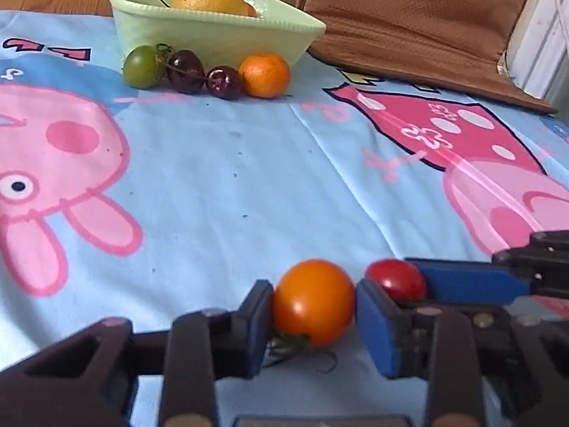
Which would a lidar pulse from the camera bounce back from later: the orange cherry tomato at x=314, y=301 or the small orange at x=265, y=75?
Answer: the small orange
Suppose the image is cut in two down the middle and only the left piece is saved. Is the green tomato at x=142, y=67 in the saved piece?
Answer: yes
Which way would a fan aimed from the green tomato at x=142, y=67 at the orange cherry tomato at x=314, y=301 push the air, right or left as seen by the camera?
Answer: right
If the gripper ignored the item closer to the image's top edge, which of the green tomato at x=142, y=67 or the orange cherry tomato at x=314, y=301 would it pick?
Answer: the orange cherry tomato
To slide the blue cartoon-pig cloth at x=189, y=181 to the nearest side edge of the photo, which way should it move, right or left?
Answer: left
